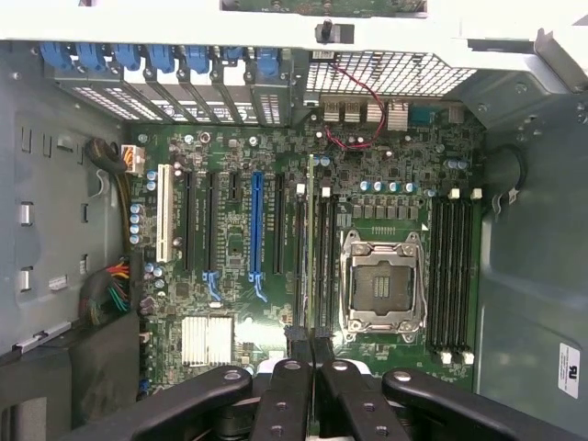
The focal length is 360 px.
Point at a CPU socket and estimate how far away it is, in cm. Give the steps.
Pixel: (382, 293)
Edges: (383, 243), (383, 332)
Size in the image = 332 - 243 = 89 px
True size: about 8.2 cm
Distance from the camera = focal length * true size / size in the image = 360 * 8.2 / 89 = 33.2 cm
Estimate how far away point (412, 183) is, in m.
0.33
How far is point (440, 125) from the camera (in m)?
0.33
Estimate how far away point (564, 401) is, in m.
0.23
